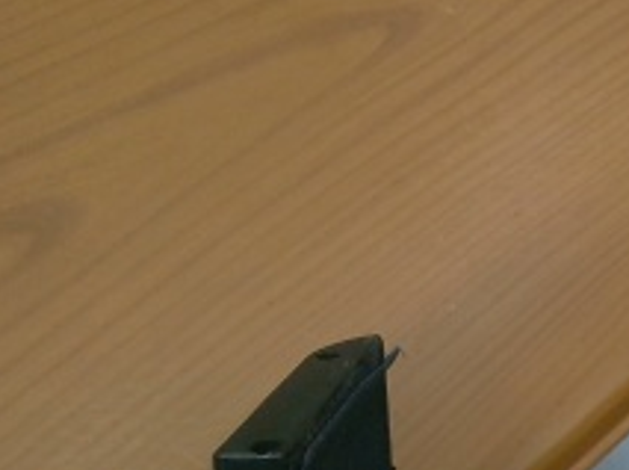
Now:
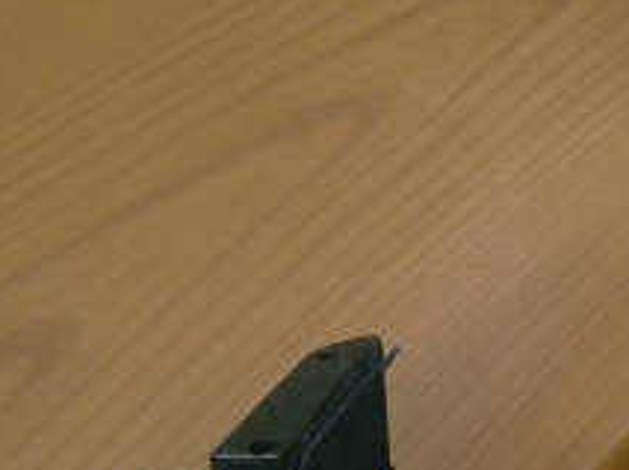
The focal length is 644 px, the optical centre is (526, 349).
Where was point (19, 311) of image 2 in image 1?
[20, 189]
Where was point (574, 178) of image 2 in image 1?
[605, 113]
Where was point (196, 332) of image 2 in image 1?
[206, 227]
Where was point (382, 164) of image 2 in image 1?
[410, 79]
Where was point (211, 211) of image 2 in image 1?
[229, 108]
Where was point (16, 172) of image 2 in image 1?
[25, 49]
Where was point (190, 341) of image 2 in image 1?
[199, 235]
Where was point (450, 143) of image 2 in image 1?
[481, 66]
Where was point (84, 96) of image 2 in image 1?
out of view
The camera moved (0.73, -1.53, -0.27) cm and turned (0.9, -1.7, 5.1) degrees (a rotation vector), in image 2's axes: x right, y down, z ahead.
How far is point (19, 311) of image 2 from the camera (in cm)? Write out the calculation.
Same point in image 1: (20, 189)
Lens distortion: too large to triangulate
Depth ≈ 15.4 cm
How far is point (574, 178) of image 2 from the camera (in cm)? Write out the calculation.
Same point in image 1: (605, 113)
Lens distortion: small
Corrected for the turn = (605, 113) rotated by (-0.9, 1.7, -5.1) degrees = (603, 117)
Disparity in y = 117 - 178 = -61 px
Pixels from centre = 117 - 349 = -232 px
Depth = (focal length * move down - pixels from centre * move ahead) / disparity = (644 * (-1.53) - (-232) * (-0.27)) / (-61) = (-985.32 - 62.64) / (-61) = -1047.96 / (-61) = 17.2 cm
